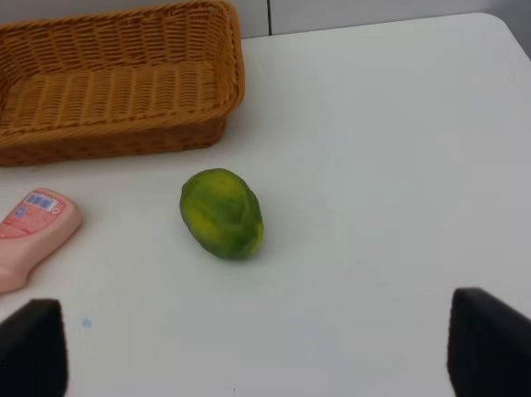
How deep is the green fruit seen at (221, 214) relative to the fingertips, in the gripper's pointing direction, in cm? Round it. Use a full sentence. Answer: For the fingertips to be even with the green fruit seen at (221, 214), the arm must advance 28 cm.
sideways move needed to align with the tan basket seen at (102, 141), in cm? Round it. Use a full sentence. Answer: The lateral move that lines the hand up with the tan basket seen at (102, 141) is 13 cm left.
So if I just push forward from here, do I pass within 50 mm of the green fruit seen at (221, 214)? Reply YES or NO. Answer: NO
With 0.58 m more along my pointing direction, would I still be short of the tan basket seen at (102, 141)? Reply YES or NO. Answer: NO
